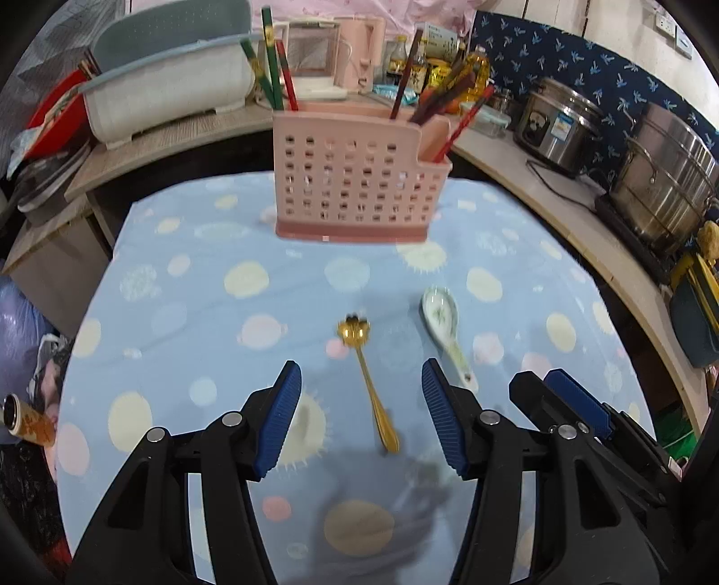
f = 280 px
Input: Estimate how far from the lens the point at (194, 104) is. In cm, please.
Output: Roughly 39.4 cm.
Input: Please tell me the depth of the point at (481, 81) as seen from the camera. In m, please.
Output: Roughly 0.658 m.
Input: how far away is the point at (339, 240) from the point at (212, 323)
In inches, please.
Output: Roughly 6.5 in.
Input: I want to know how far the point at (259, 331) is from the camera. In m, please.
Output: Roughly 0.227 m.
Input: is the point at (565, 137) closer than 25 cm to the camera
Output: No.
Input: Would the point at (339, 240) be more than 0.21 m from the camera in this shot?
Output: Yes.
